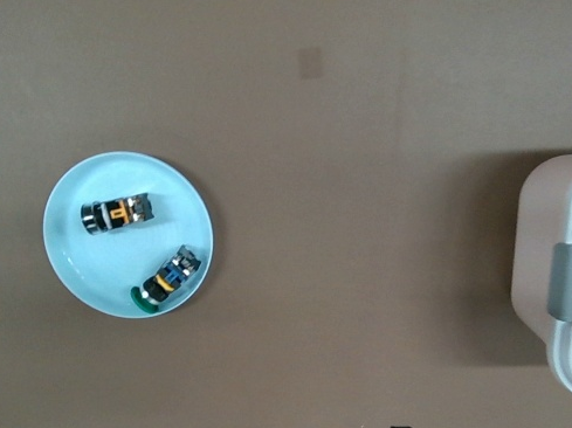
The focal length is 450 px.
Query: Does moving the light blue plate at (100, 266) to the image centre require increasing its x-coordinate?
Result: Yes
Query: To tow the light blue plate at (100, 266) toward the nearer side edge of the picture, do you pull it left?
Result: Yes
